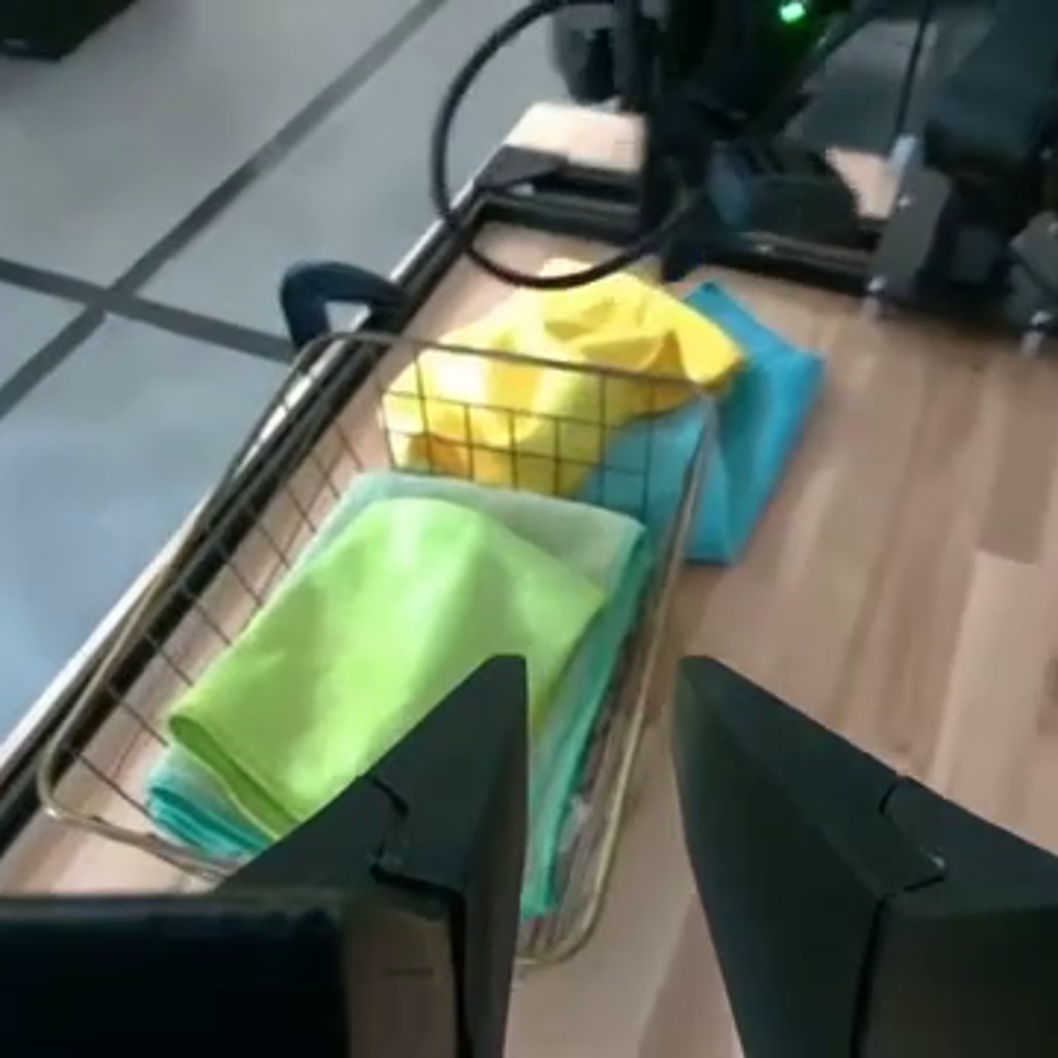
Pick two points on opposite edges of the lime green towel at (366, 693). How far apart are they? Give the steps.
Actual size ≈ 16.9 cm
Endpoints: (244, 811), (525, 541)
Apparent size = √((525 − 244)² + (811 − 541)²) = 390 px
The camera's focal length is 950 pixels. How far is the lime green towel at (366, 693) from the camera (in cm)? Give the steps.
Distance from the camera = focal length × actual size ÷ apparent size = 950 × 16.9 ÷ 390 = 41.2 cm
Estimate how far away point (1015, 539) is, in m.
0.55
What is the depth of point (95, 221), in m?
2.37
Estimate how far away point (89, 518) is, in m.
1.74
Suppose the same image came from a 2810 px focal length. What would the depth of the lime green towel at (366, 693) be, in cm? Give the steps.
Distance from the camera = focal length × actual size ÷ apparent size = 2810 × 16.9 ÷ 390 = 121.8 cm
